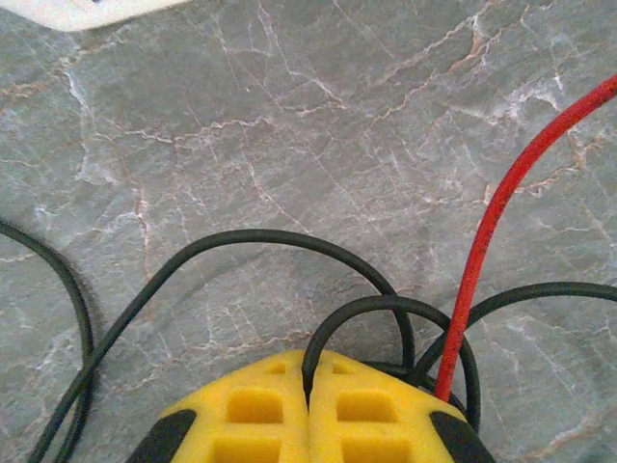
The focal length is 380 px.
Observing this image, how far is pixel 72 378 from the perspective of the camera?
0.12 meters

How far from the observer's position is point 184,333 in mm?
114

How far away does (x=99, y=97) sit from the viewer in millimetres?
128

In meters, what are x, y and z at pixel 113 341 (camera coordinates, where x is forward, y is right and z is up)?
(0.110, -0.059, -0.033)

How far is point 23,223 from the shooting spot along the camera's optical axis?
12.3cm

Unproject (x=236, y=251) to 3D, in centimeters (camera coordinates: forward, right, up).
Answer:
(11.7, -2.3, -0.7)

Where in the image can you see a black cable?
(386, 307)

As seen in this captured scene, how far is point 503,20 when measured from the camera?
12.2 cm

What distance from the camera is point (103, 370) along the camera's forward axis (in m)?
0.11

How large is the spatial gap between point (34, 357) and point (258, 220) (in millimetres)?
82

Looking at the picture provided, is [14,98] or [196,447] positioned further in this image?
[14,98]

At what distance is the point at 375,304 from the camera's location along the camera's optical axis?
9.0 centimetres

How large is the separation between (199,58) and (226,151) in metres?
0.04

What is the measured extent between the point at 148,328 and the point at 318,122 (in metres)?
0.08

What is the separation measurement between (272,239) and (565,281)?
8.6cm

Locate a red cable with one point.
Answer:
(485, 229)

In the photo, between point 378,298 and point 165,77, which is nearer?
point 378,298

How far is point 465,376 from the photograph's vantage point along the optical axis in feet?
0.33

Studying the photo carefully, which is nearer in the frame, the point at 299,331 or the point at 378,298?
the point at 378,298
